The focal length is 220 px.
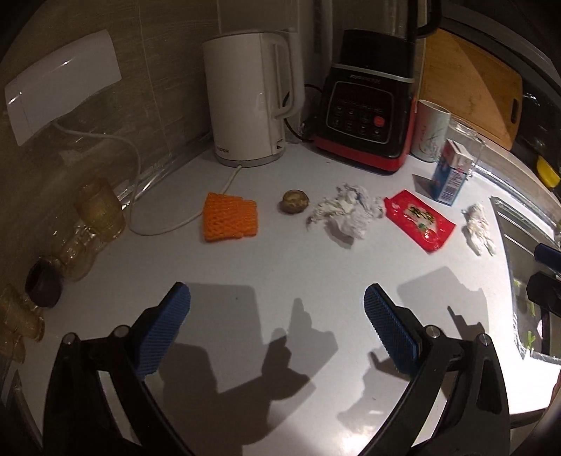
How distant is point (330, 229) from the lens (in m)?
0.282

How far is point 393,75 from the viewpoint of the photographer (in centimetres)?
25.7

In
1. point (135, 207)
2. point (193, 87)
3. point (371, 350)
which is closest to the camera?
point (371, 350)

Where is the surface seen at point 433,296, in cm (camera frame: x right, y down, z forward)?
(19.0, 8.3, 20.1)

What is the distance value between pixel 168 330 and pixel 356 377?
0.563ft

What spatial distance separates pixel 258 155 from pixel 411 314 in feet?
1.197

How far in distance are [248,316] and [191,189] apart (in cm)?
25.1

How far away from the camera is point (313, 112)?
0.453m

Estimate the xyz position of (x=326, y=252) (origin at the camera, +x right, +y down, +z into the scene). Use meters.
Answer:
(0.060, 0.029, 0.258)

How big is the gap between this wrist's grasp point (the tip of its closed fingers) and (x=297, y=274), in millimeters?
112

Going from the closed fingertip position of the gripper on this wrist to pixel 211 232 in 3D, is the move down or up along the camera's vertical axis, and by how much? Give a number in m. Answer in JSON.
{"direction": "up", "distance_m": 0.030}

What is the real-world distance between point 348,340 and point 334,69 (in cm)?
42.6

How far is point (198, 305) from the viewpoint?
0.215m

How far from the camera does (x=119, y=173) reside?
30.8 centimetres

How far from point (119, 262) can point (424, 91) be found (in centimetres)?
83.7

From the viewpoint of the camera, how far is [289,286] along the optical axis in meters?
0.229

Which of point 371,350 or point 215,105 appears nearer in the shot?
point 371,350

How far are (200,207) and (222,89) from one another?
203 mm

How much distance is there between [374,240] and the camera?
266 mm

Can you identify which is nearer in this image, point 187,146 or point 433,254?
point 433,254

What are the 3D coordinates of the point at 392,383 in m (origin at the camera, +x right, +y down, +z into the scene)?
(0.111, 0.149, 0.144)

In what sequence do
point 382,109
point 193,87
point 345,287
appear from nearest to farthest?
point 345,287 < point 382,109 < point 193,87

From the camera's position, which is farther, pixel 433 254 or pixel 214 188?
pixel 214 188

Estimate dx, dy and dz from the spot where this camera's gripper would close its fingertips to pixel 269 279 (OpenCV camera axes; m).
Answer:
(-0.008, 0.022, 0.105)

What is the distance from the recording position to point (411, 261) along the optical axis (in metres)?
0.238

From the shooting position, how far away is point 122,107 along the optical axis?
10.10 inches

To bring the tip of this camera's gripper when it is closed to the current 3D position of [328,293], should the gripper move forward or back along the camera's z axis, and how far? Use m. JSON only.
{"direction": "forward", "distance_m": 0.090}
